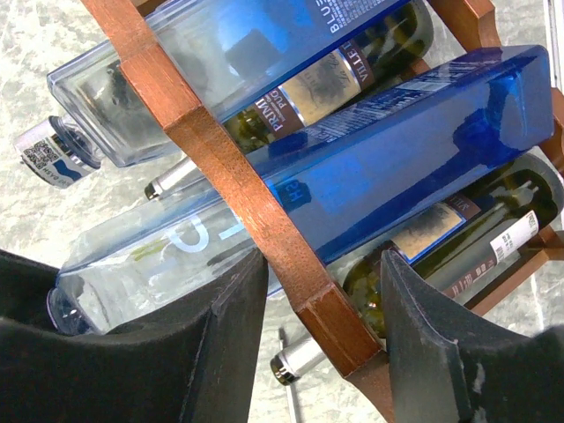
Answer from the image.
which direction does the silver cap seen at (58, 166) need to be dragged to reach the bottle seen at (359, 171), right or left?
Right

Picture the gripper moving 9 cm forward the way it points: would its fingertips end up past the silver cap seen at (58, 166)? True or false?
True

